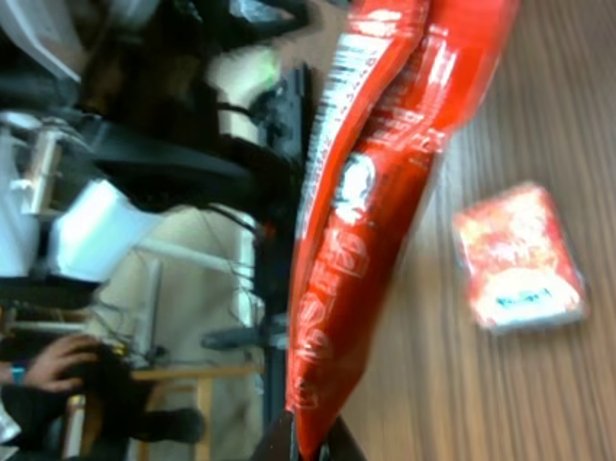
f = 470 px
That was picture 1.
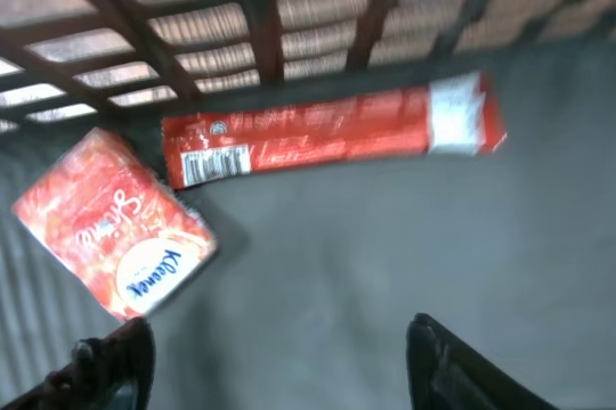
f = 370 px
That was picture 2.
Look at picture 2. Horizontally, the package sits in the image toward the left.
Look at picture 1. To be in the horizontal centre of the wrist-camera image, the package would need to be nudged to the left.
